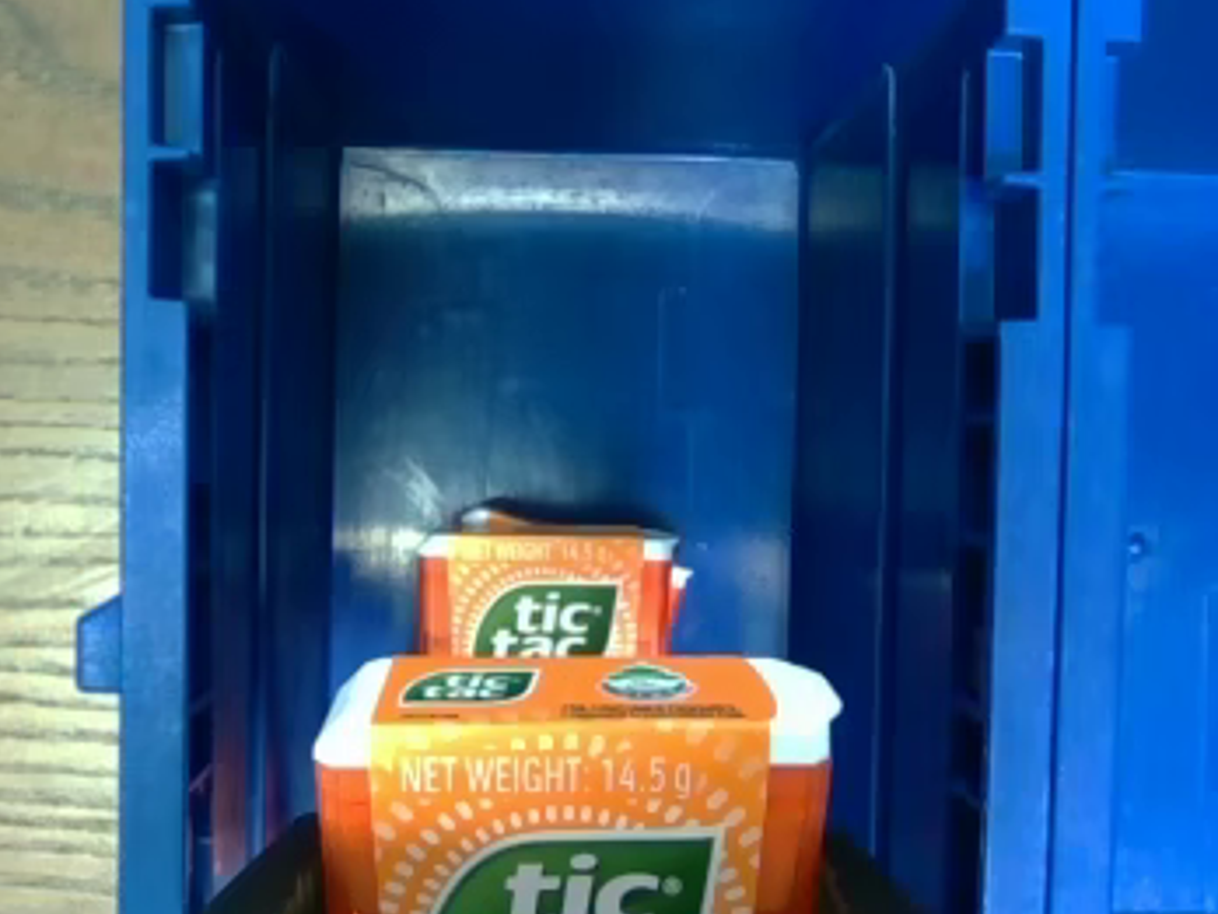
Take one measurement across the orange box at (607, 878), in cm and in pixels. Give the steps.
Real size ≈ 3.3 cm
Edge pixels: (327, 878), (817, 878)
Size in the image = 817 - 327 = 490 px
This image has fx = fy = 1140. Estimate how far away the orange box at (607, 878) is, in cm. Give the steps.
Depth = focal length × real size / size in the image = 1140 × 3.3 / 490 = 7.7 cm
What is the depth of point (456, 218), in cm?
19.3
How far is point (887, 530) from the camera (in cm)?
15.1
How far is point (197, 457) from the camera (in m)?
0.117
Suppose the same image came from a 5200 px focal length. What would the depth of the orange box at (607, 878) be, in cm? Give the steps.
Depth = focal length × real size / size in the image = 5200 × 3.3 / 490 = 35.0 cm
